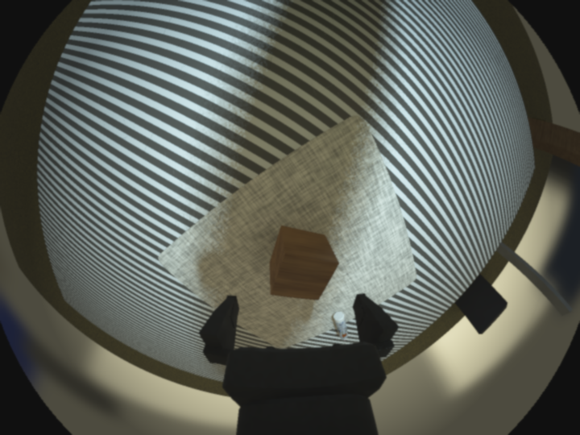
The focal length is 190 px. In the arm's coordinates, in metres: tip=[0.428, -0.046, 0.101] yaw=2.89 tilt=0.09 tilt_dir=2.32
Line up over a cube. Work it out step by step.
Cube: at (301, 264)
Going straight down, the gripper lands at: (292, 274)
Gap right in the picture ≈ 0.007 m
Gap up in the picture ≈ 0.011 m
Picture right, in the arm's axes = (cos(yaw), sin(yaw)) = (cos(2.89), sin(2.89)) = (-0.969, 0.249)
Picture up, in the arm's axes = (-sin(yaw), cos(yaw)) = (-0.249, -0.969)
Move = gap right × picture right + gap up × picture up = 0.007 × (-0.969, 0.249) + 0.011 × (-0.249, -0.969) = (-0.010, -0.009) m
New position = tip + move = (0.428, -0.046) + (-0.010, -0.009) = (0.418, -0.055) m
Length of the move = √((-0.010)² + (-0.009)²) = 0.013 m
Lined up to begin with (within 0.02 m)? 0.013 < 0.02, so yes
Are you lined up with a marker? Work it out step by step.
Marker: at (341, 325)
Going straight down, the gripper lands at: (292, 274)
Gap right in the picture ≈ 0.091 m
Gap up in the picture ≈ -0.162 m
Picture right, in the arm's axes = (cos(yaw), sin(yaw)) = (cos(2.89), sin(2.89)) = (-0.969, 0.249)
Picture up, in the arm's axes = (-sin(yaw), cos(yaw)) = (-0.249, -0.969)
Move = gap right × picture right + gap up × picture up = 0.091 × (-0.969, 0.249) + (-0.162) × (-0.249, -0.969) = (-0.048, 0.180) m
New position = tip + move = (0.428, -0.046) + (-0.048, 0.180) = (0.380, 0.134) m
Length of the move = √((-0.048)² + 0.180²) = 0.186 m
Lined up (within 0.02 m)? 0.186 ≥ 0.02, so no
